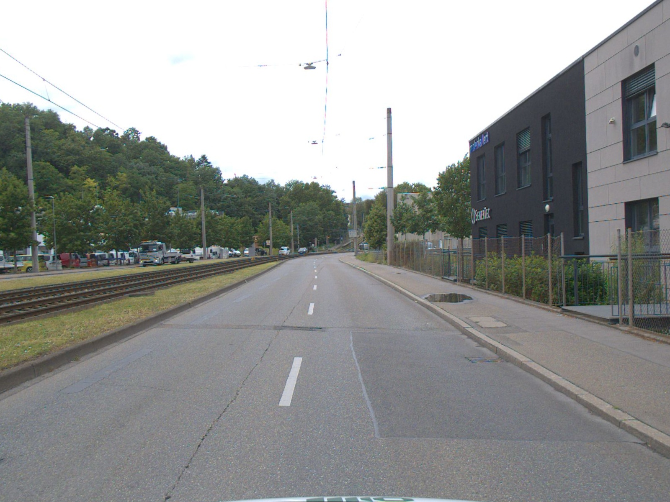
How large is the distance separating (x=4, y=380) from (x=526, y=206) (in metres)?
25.9

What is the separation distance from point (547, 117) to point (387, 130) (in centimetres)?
2975

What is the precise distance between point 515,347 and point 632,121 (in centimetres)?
1237

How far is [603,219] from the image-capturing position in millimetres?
21750

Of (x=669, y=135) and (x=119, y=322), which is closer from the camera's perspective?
(x=119, y=322)

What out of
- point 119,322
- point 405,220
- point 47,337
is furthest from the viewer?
point 405,220

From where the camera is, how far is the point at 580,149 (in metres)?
23.5

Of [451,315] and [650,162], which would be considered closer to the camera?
[451,315]

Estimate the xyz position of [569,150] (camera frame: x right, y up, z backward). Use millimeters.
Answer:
(8443, 3440, -24460)

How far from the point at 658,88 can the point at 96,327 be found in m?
15.1

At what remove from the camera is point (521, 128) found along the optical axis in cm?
3024

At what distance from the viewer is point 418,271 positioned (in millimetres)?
35991

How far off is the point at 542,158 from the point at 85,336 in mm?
21290

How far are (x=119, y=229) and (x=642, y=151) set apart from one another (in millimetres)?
67114

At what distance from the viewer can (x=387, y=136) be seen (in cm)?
5625

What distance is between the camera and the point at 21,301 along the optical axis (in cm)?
2155

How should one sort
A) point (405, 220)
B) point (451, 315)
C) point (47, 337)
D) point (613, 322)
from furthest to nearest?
point (405, 220) > point (451, 315) > point (613, 322) > point (47, 337)

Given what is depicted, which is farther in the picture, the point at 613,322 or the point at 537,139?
the point at 537,139

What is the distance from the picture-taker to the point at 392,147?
185 feet

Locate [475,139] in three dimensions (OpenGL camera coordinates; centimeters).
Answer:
(810, 615, -3923)

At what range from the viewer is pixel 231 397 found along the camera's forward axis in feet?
22.9

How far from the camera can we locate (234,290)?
24404 millimetres

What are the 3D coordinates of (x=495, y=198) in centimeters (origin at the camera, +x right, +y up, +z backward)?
(830, 260, -3517)
